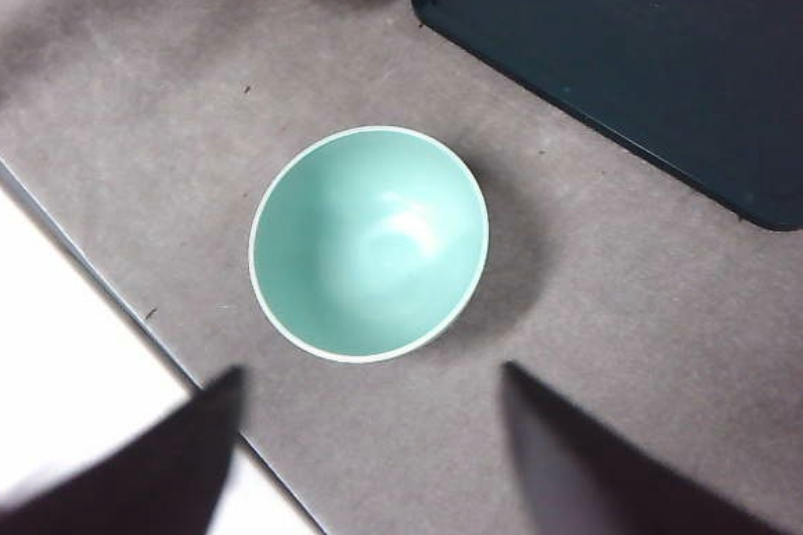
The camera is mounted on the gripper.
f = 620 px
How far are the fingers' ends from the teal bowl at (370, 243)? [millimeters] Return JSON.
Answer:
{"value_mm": 229}
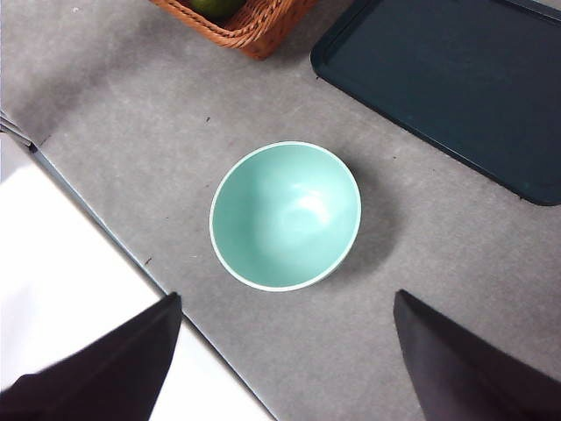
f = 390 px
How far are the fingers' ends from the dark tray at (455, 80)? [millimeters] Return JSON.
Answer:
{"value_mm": 313}
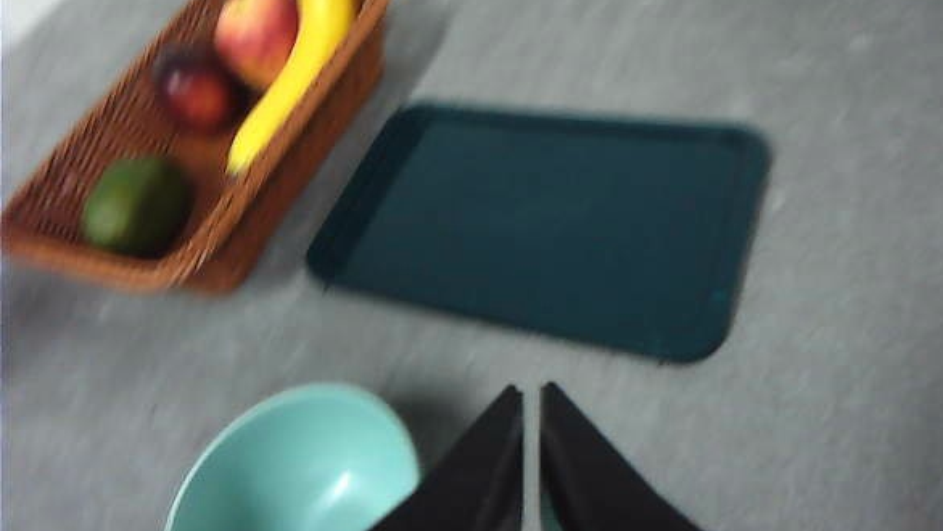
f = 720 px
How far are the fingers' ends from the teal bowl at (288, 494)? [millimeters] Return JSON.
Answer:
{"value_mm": 283}
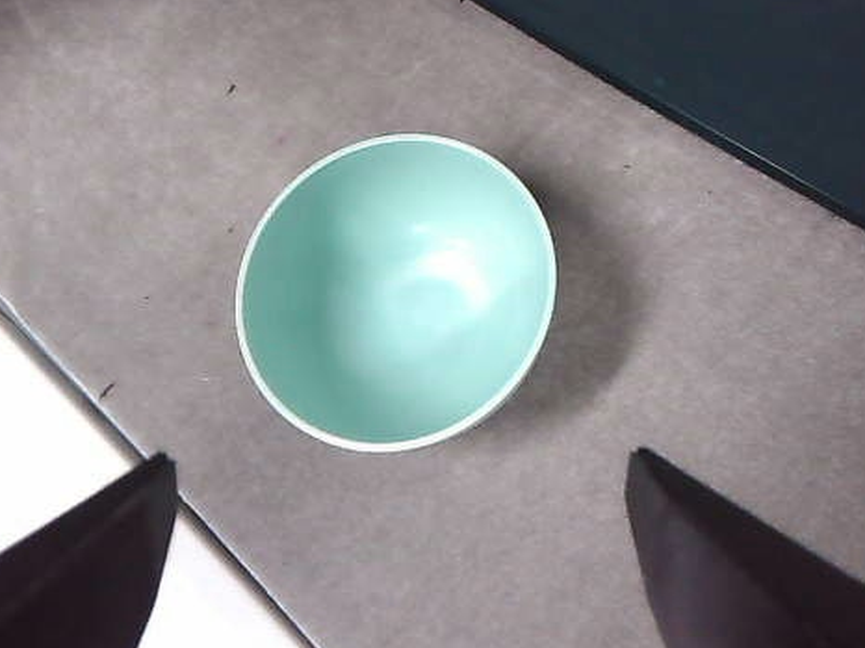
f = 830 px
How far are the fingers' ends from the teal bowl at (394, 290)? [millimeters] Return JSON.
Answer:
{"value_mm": 229}
